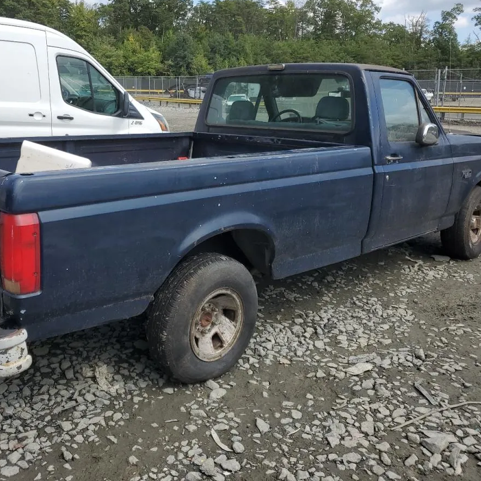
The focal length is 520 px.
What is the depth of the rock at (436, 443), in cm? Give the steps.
Edge pixels: (424, 433), (455, 438)
Physical size ~ 16.5 cm
Apparent size = sqrt((455 - 424)**2 + (438 - 433)**2) = 31 px
Distance from the camera = focal length * physical size / apparent size = 520 * 16.5 / 31 = 276.8 cm
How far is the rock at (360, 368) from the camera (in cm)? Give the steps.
Edge pixels: (347, 374), (371, 363)
Physical size ~ 16.7 cm
Apparent size = sqrt((371 - 347)**2 + (374 - 363)**2) = 26 px
Distance from the camera = focal length * physical size / apparent size = 520 * 16.7 / 26 = 334.0 cm
